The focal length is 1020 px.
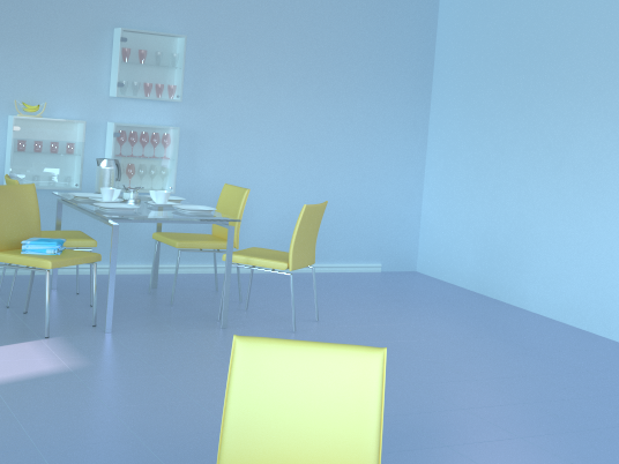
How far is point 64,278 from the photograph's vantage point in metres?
6.73

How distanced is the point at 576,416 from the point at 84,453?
207cm

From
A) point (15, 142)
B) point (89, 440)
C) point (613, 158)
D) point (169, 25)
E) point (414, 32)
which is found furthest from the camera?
point (414, 32)

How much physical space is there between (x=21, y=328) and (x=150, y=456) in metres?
1.96

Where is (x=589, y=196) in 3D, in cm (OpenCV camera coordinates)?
(173, -22, 624)

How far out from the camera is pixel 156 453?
3.61 m

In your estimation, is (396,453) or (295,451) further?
(396,453)

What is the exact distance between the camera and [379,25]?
25.2 ft

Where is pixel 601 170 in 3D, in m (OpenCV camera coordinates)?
(1.78, -0.37, 6.14)

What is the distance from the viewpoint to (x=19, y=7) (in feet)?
21.3

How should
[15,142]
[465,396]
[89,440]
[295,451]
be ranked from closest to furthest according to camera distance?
[295,451] → [89,440] → [465,396] → [15,142]

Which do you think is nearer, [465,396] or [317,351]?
[317,351]

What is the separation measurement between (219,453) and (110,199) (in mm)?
3752

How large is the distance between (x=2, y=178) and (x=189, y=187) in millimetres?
1249

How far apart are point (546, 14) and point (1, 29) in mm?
3514

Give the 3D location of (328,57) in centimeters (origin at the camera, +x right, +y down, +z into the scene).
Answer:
(14, -130, 753)

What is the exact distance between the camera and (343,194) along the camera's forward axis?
7756mm

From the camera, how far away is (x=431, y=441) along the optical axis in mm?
3925

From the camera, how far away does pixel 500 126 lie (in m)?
7.12

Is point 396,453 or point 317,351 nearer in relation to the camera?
point 317,351

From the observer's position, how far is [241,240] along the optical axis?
7.43m

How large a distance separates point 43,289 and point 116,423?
2621 mm

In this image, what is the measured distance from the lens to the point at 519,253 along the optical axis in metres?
6.90
